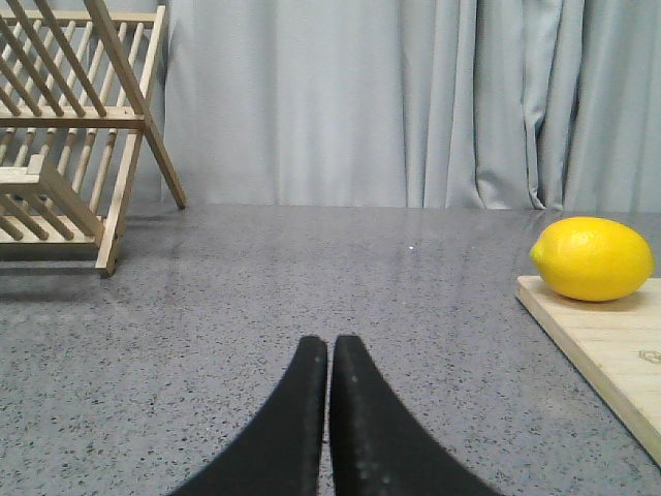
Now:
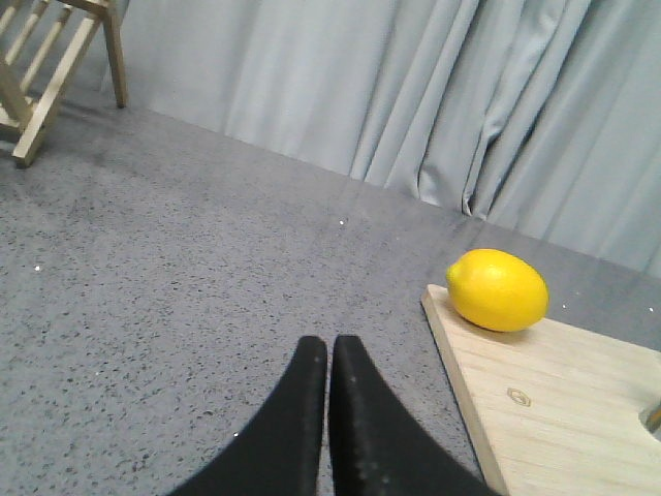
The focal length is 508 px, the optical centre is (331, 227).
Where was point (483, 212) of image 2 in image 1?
[557, 201]
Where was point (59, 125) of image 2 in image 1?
[130, 236]
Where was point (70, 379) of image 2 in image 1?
[184, 438]
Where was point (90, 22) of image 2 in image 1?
[133, 136]
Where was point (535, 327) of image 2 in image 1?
[646, 288]
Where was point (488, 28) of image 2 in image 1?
[496, 24]
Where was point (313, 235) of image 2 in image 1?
[385, 264]
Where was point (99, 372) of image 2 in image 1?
[209, 427]
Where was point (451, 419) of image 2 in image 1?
[586, 398]
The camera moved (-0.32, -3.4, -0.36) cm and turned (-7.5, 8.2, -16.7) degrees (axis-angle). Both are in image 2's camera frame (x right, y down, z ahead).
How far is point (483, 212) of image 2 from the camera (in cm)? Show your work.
Same point in image 1: (557, 201)
Lens distortion: small
Corrected for the turn = (557, 201) rotated by (7.5, -8.2, 16.7) degrees = (484, 191)
Disparity in y = 191 - 212 = -21 px
Pixels from centre = 191 - 227 = -36 px
Depth = (focal length * move down - pixels from centre * move ahead) / disparity = (508 * (-3.4) - (-36) * (-0.36)) / (-21) = (-1727.2 - 12.96) / (-21) = -1740.16 / (-21) = 82.9 cm
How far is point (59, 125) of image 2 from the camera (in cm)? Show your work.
Same point in image 1: (130, 236)
Lens distortion: small
Corrected for the turn = (130, 236) rotated by (7.5, -8.2, 16.7) degrees = (54, 94)
Disparity in y = 94 - 125 = -31 px
Pixels from centre = 94 - 227 = -133 px
Depth = (focal length * move down - pixels from centre * move ahead) / disparity = (508 * (-3.4) - (-133) * (-0.36)) / (-31) = (-1727.2 - 47.88) / (-31) = -1775.08 / (-31) = 57.3 cm
